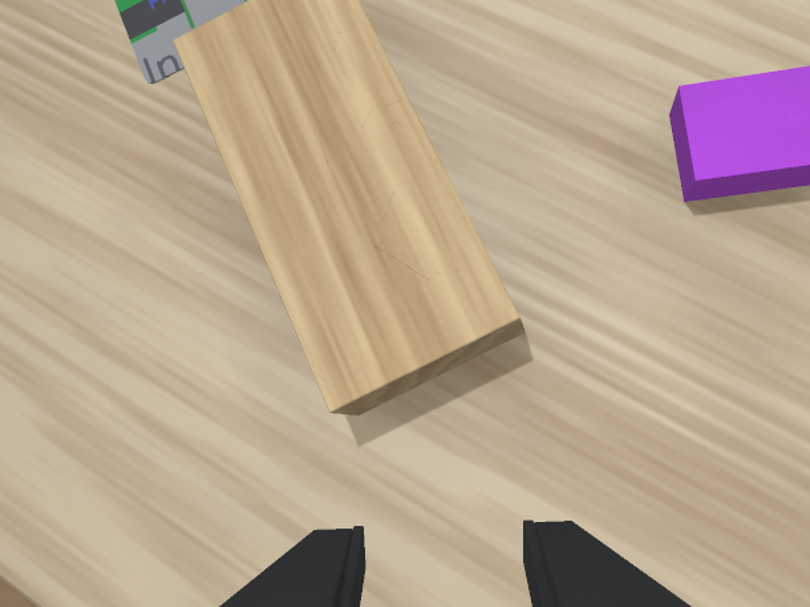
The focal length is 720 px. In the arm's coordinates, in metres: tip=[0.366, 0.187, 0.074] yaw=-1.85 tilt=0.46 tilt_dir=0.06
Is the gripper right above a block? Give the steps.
Block: pixel (345, 193)
Where the gripper would land: (496, 493)
Gap right in the picture ≈ -0.038 m
Gap up in the picture ≈ 0.088 m
Picture right, in the arm's axes = (cos(yaw), sin(yaw)) = (cos(-1.85), sin(-1.85)) = (-0.276, -0.961)
Picture up, in the arm's axes = (-sin(yaw), cos(yaw)) = (0.961, -0.276)
Move = gap right · picture right + gap up · picture up = -0.038 · (-0.276, -0.961) + 0.088 · (0.961, -0.276) = (0.095, 0.012) m
Target = tip + move = (0.366, 0.187) + (0.095, 0.012) = (0.461, 0.199) m
Distance to move = √(0.095² + 0.012²) = 0.096 m
Lined up (within 0.02 m)? 0.096 ≥ 0.02, so no
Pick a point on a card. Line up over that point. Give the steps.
Card: pixel (181, 5)
Where the gripper would land: (496, 493)
Gap right in the picture ≈ -0.110 m
Gap up in the picture ≈ 0.177 m
Picture right, in the arm's axes = (cos(yaw), sin(yaw)) = (cos(-1.85), sin(-1.85)) = (-0.276, -0.961)
Picture up, in the arm's axes = (-sin(yaw), cos(yaw)) = (0.961, -0.276)
Move = gap right · picture right + gap up · picture up = -0.110 · (-0.276, -0.961) + 0.177 · (0.961, -0.276) = (0.200, 0.057) m
Target = tip + move = (0.366, 0.187) + (0.200, 0.057) = (0.566, 0.244) m
Distance to move = √(0.200² + 0.057²) = 0.208 m
Lined up before moving (within 0.02 m)? 0.208 ≥ 0.02, so no
